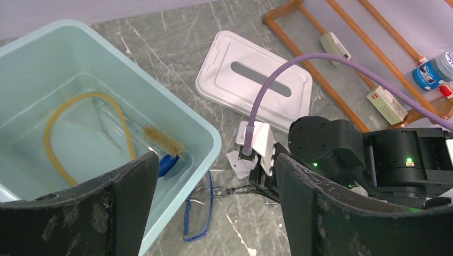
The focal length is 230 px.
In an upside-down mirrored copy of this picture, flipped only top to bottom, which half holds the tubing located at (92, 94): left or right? left
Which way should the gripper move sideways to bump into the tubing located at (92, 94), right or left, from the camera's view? left
